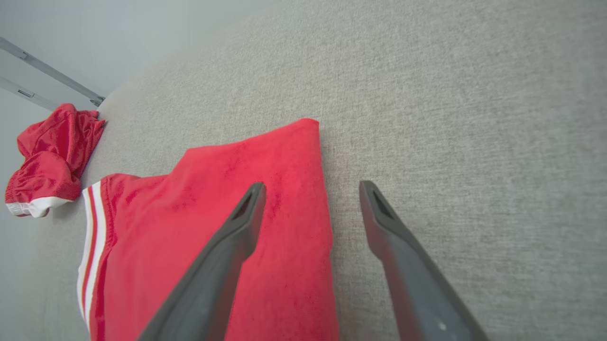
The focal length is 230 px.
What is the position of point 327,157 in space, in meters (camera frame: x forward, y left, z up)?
(0.159, -0.016, 0.008)

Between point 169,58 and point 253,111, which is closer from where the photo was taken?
point 253,111

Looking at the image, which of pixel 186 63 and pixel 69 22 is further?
pixel 69 22

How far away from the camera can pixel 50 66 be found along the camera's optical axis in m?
0.882

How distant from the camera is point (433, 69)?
15.0cm

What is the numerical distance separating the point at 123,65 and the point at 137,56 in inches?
3.95

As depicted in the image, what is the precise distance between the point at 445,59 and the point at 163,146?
27.9 cm

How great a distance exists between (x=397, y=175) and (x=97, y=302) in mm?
235

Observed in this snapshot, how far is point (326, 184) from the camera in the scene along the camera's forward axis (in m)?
0.152

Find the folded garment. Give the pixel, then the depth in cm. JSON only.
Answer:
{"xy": [189, 227], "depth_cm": 15.2}

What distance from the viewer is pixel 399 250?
72mm

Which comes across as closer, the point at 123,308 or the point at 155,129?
the point at 123,308

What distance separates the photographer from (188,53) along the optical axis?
14.50 inches

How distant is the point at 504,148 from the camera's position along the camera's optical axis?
4.53 inches

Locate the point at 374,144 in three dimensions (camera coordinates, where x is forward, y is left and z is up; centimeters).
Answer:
(14.7, -4.4, 1.5)

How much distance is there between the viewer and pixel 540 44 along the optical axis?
0.413 ft

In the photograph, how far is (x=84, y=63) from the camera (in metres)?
0.856

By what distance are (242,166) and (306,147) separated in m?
0.044
